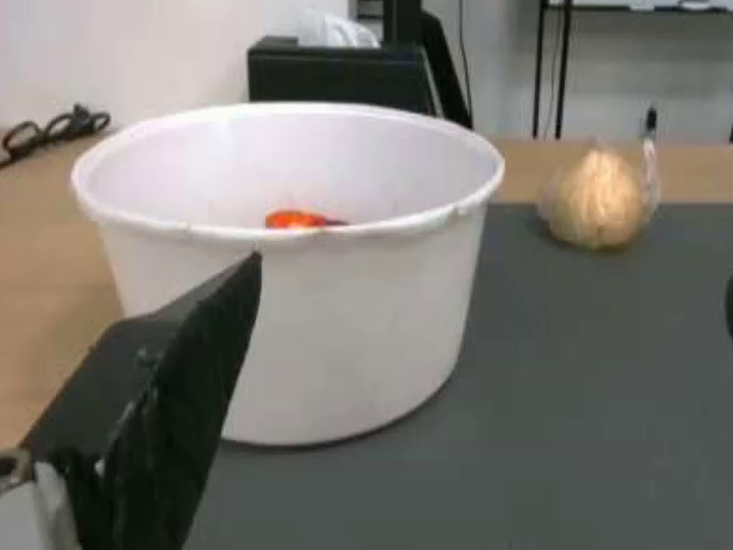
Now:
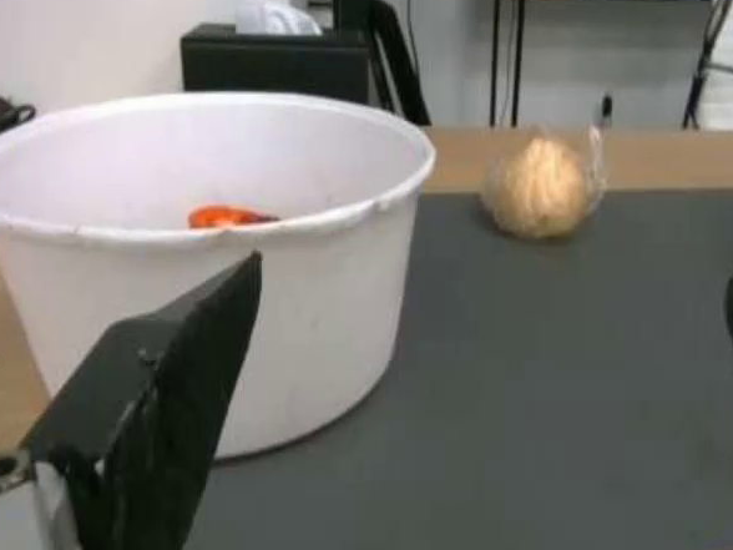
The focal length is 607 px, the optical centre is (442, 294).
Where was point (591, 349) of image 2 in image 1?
[651, 356]
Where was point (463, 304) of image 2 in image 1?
[523, 310]
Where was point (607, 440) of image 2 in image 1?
[670, 444]
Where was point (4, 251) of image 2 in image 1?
[113, 245]
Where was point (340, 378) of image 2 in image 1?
[415, 373]
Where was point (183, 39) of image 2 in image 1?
[249, 51]
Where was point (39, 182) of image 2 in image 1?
[136, 184]
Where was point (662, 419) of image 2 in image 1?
[723, 426]
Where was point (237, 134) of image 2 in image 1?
[310, 142]
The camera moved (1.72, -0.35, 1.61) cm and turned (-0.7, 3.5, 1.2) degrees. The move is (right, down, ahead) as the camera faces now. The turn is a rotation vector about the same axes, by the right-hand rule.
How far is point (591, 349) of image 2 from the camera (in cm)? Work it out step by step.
Same point in image 1: (651, 356)
Lens distortion: small, but non-square pixels can throw off triangulation
Estimated depth ~ 37.5 cm
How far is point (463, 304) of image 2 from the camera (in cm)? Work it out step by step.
Same point in image 1: (523, 310)
Lens distortion: small
With the camera's turn undone = (523, 310) rotated by (0.7, -3.5, -1.2) degrees = (486, 301)
Disparity in x = 486 - 463 = 23 px
Pixels from centre = 486 - 442 = 44 px
Depth = (focal length * move right - pixels from centre * move ahead) / disparity = (607 * 1.72 - 44 * 1.61) / 23 = (1044.04 - 70.84) / 23 = 973.2 / 23 = 42.3 cm
